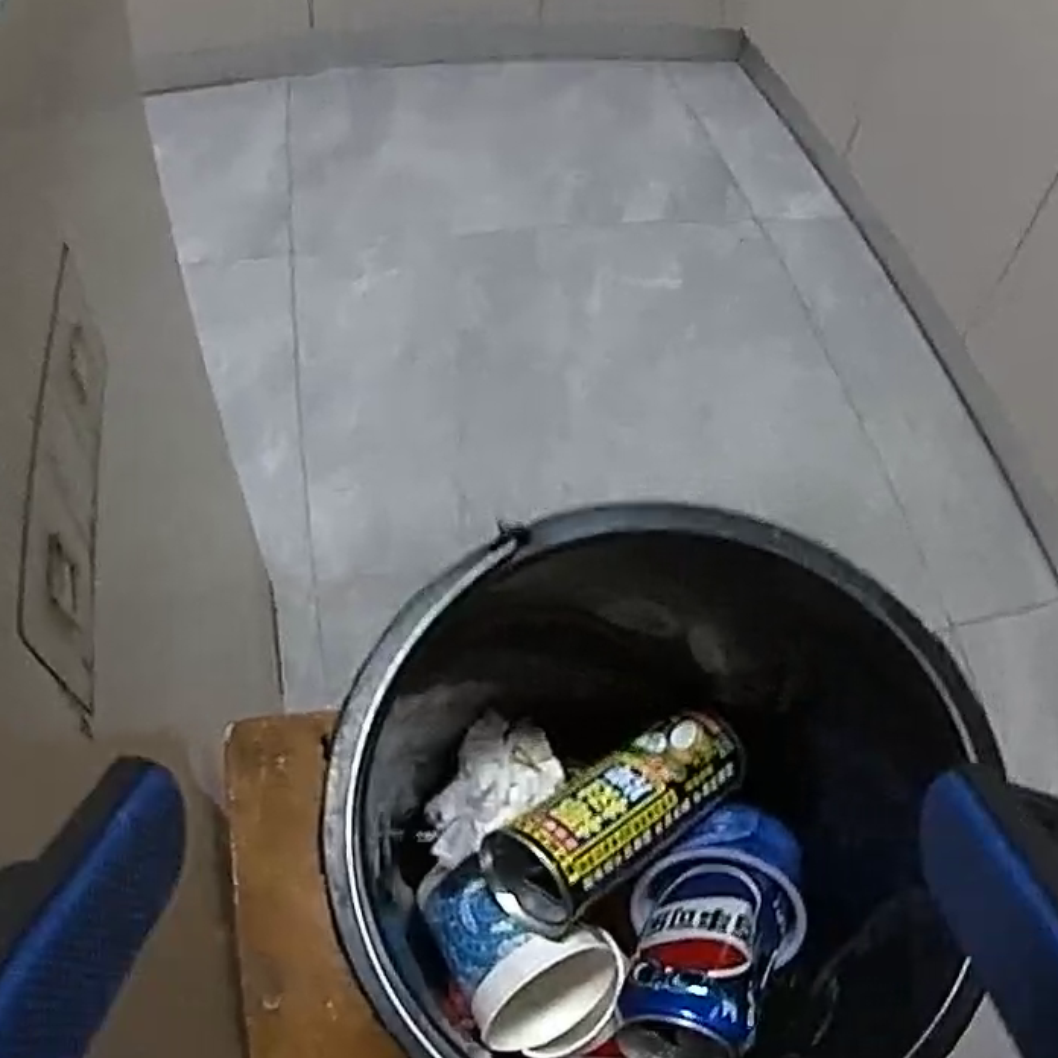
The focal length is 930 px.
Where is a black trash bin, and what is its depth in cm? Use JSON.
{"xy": [590, 624], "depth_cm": 40.1}
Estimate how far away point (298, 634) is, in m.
1.042
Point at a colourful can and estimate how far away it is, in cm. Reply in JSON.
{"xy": [582, 842], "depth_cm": 37.3}
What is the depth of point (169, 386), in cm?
57.4
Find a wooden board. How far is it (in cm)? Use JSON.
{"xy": [321, 1055], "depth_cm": 43.9}
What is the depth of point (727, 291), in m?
1.415
